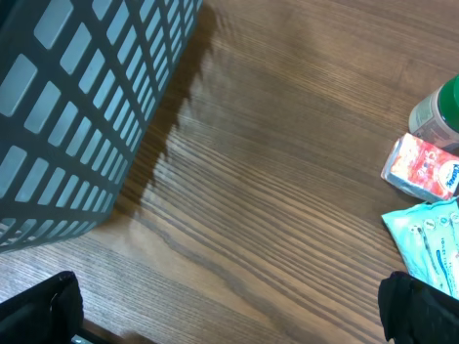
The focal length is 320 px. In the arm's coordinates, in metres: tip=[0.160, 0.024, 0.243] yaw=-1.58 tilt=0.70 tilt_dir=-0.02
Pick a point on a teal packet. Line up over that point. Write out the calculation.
Teal packet: pixel (426, 226)
Spot straight below the gripper: (231, 264)
Gap right in the image ≈ 0.204 m
Gap up in the image ≈ 0.039 m
Image right, in the arm's axes = (cos(yaw), sin(yaw)) = (cos(-1.58), sin(-1.58)) = (-0.009, -1.000)
Image up, in the arm's axes = (-sin(yaw), cos(yaw)) = (1.000, -0.009)
Move = gap right × image right + gap up × image up = 0.204 × (-0.009, -1.000) + 0.039 × (1.000, -0.009) = (0.037, -0.204) m
Goal = tip + move = (0.160, 0.024) + (0.037, -0.204) = (0.197, -0.180) m
Length of the move = √(0.037² + (-0.204)²) = 0.207 m
Lined up before the move (within 0.02 m)? 0.207 ≥ 0.02, so no
